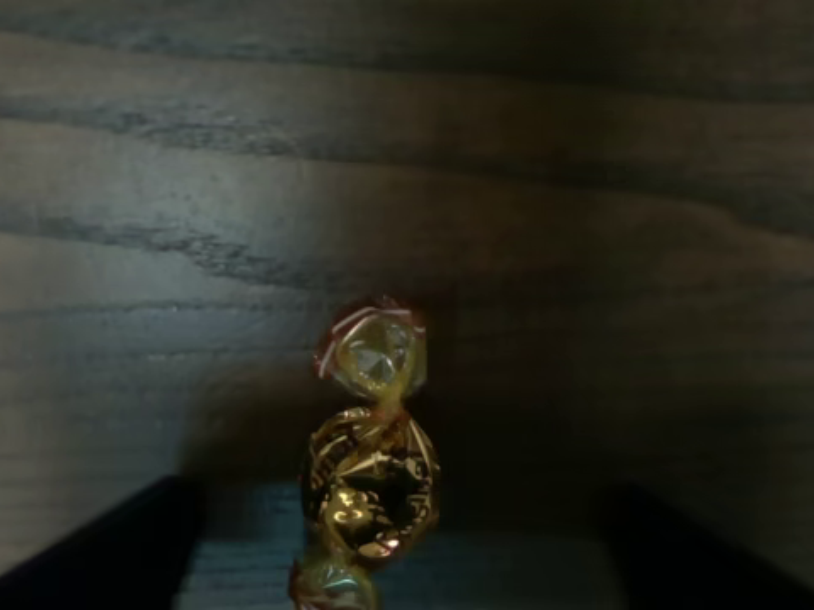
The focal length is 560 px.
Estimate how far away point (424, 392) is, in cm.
9.3
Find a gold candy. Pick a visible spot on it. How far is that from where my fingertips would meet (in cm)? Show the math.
Where the fingertips would meet: at (411, 480), depth: about 9.9 cm
Gold candy: at (373, 458), depth: about 8.1 cm
Forward = object depth - fingertip depth = 8.1 - 9.9 = -1.8 cm
Right of the fingertips: about -0.5 cm
Down from the fingertips: about -0.9 cm
Distance = sqrt(forward^2 + right^2 + down^2) = sqrt((-1.8)^2 + (-0.5)^2 + (-0.9)^2) = 2.1 cm
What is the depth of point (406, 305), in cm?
9.0
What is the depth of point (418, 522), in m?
0.08
